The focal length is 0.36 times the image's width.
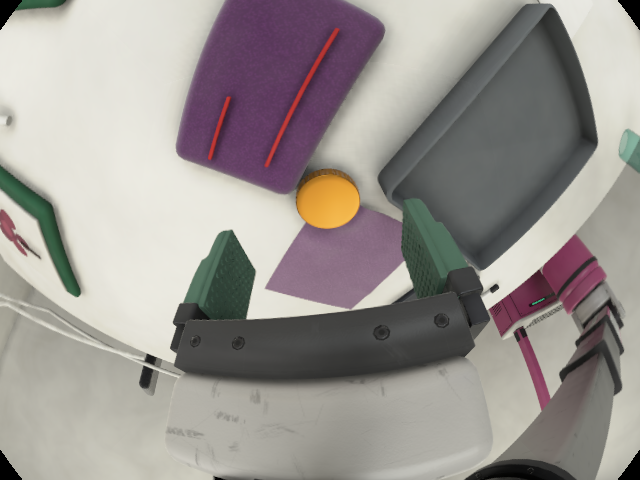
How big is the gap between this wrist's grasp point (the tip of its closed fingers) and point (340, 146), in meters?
0.09

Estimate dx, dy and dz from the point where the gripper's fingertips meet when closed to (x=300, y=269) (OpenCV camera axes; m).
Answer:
(-0.024, 0.036, 0.146)

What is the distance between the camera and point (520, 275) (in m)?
0.34

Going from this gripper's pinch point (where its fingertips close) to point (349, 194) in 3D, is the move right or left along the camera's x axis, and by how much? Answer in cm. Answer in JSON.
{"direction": "right", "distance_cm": 2.5}

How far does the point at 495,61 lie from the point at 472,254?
0.24 m

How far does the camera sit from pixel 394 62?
131 mm

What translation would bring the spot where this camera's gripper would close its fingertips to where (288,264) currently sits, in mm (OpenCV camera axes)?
(-38, 29, 139)

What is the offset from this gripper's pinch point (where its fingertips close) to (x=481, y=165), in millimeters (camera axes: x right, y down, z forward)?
(162, -75, 52)

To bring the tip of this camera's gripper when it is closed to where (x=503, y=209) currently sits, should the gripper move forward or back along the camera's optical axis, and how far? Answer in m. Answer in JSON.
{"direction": "forward", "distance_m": 0.089}

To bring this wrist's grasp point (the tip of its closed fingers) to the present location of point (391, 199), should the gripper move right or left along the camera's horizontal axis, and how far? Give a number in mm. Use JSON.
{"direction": "right", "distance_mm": 57}

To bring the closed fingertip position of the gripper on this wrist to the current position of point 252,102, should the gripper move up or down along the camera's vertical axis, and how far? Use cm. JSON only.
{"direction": "up", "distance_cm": 9.2}

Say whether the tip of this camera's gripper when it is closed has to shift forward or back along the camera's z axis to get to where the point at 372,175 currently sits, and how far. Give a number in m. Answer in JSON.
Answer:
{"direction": "forward", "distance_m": 0.067}

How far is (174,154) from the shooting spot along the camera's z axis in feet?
0.56

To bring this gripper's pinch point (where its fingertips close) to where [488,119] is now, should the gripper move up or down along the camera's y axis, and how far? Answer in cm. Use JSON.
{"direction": "up", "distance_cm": 11.1}

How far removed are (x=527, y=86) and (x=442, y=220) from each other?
17.9cm

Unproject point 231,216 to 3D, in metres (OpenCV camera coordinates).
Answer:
(-0.090, -0.024, 0.221)

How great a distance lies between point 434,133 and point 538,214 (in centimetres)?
20.2

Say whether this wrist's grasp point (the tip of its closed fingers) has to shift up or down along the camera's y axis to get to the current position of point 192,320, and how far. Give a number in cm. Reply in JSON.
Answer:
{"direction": "down", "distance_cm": 3.0}

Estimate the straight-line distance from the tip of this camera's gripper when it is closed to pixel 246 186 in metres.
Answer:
0.11

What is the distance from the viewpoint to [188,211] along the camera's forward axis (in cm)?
21.3
